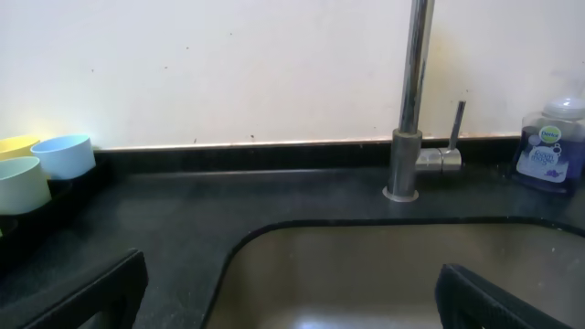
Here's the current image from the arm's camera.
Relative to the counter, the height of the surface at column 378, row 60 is 169 mm.
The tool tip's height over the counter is 167 mm.
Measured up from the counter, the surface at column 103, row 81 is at 161 mm.
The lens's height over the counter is 243 mm.
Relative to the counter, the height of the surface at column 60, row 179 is 36 mm.
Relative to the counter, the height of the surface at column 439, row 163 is 52 mm.
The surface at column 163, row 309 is 0 mm above the counter.
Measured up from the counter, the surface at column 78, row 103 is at 127 mm.
